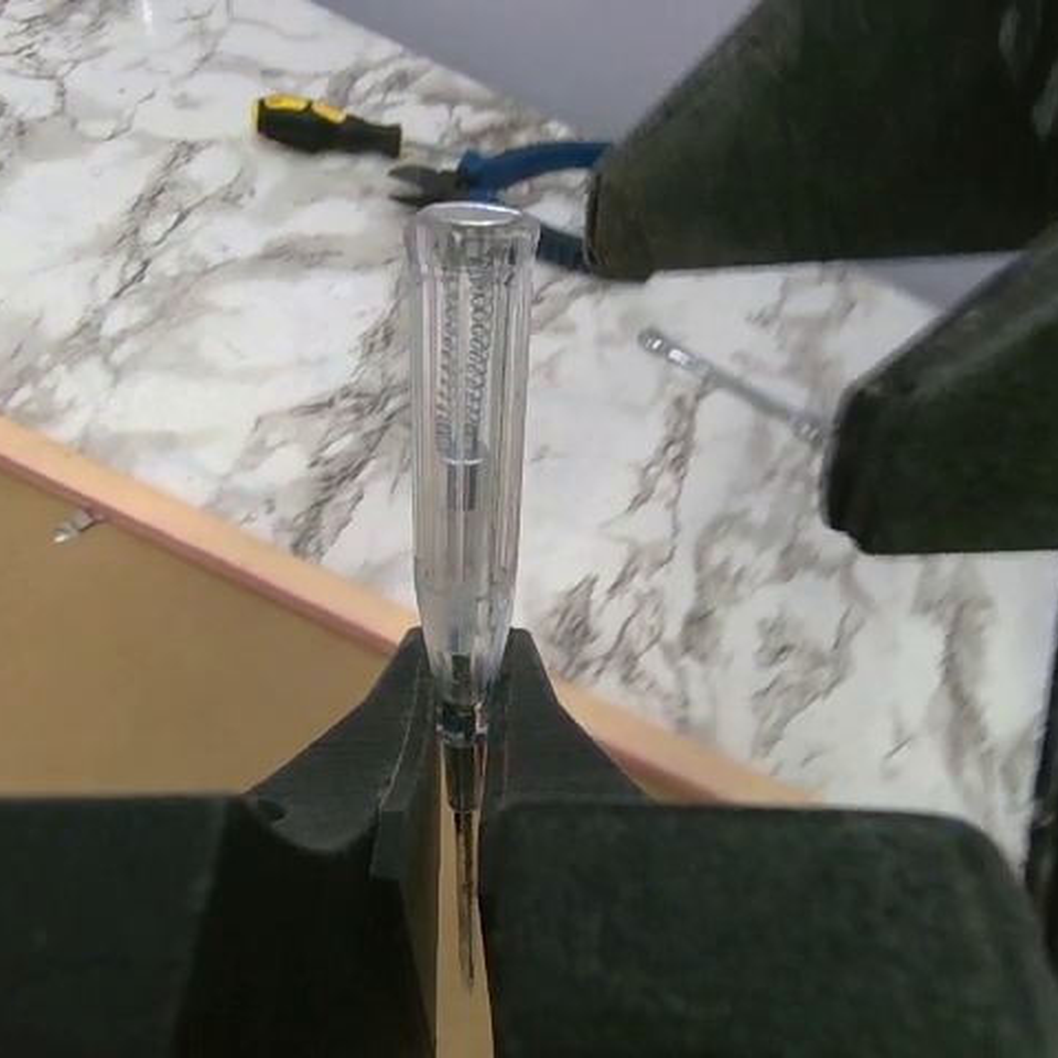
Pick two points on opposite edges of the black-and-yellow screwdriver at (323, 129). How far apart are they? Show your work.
True size ≈ 9.7 cm
Edge pixels: (252, 111), (421, 154)
Size in the image = sqrt((421 - 252)^2 + (154 - 111)^2) = 174 px
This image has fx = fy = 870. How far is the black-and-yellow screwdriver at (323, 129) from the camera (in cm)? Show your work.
Distance = focal length * true size / size in the image = 870 * 9.7 / 174 = 48.5 cm
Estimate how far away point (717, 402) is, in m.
0.45
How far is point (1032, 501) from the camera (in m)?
0.07
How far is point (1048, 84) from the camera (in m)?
0.11
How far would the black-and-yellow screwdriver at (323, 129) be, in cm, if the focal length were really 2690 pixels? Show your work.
Distance = focal length * true size / size in the image = 2690 * 9.7 / 174 = 150.0 cm
